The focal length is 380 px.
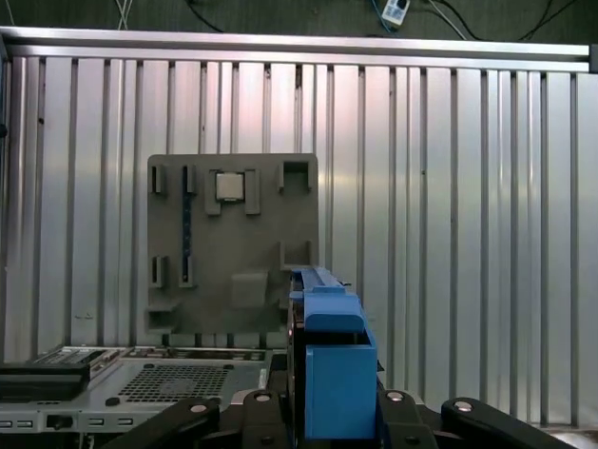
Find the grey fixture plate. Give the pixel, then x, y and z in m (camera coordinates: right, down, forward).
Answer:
(233,308), at (-0.080, 0.103, 0.459)

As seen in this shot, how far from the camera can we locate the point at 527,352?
18.87 inches

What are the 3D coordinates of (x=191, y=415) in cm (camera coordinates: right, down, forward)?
(-2.9, 5.1, 10.0)

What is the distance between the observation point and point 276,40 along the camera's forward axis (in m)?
0.477

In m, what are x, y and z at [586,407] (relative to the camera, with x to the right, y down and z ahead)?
(0.369, 0.235, 0.480)

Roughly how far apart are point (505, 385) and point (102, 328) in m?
0.512

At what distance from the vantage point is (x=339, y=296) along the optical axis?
12.7 centimetres

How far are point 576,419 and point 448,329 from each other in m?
0.203

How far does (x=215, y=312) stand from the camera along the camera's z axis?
458mm

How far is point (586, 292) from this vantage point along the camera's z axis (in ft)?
1.589

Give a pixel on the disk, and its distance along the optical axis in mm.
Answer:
[333,365], 108 mm

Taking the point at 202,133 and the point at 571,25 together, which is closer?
the point at 202,133

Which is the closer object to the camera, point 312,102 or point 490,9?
point 312,102

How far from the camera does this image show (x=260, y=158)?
465 mm

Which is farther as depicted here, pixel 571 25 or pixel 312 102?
pixel 571 25

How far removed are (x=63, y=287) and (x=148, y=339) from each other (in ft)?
0.404

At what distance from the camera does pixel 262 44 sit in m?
0.475

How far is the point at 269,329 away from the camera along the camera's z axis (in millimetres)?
460

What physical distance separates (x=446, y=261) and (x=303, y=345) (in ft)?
1.342
